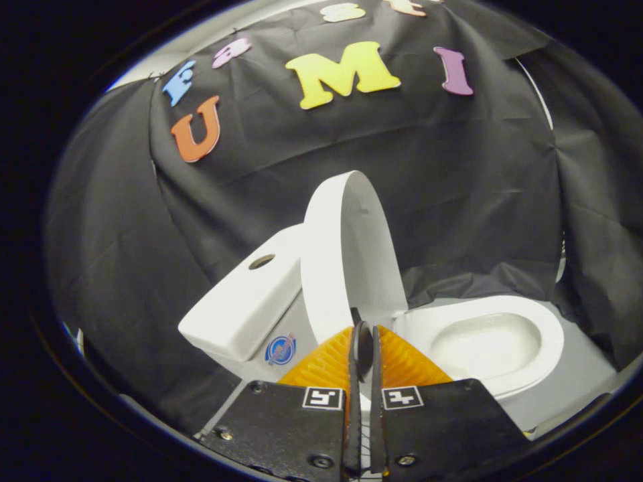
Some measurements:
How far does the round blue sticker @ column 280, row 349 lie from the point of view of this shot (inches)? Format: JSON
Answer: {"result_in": 8.6}
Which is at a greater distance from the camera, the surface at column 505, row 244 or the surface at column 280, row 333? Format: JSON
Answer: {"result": "surface at column 505, row 244"}
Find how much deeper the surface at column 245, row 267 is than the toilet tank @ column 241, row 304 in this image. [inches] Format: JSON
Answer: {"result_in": 5.2}
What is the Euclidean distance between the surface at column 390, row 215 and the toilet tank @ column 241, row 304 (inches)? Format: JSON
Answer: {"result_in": 32.8}
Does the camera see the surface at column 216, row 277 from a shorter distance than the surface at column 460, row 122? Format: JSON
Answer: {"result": false}
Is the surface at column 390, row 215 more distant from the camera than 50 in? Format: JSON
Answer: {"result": false}
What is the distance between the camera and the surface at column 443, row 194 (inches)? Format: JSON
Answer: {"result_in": 33.2}
